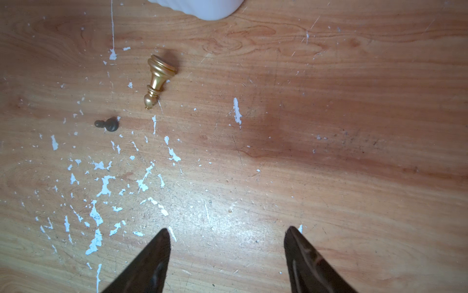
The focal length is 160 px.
Prompt: Is the dark pawn seen at (111,124) close enough for the gripper's fingertips, given they can travel 30 cm at most?
[A] Yes
[B] No
Response: A

Prompt: Should the robot shift its gripper right or left to make more space between the gripper and the gold pawn seen at (163,71)?
[A] right
[B] left
Response: A

Prompt: In the image, to move the gold pawn seen at (163,71) to the dark pawn seen at (111,124), is the direction down or up?
[A] down
[B] up
Response: A

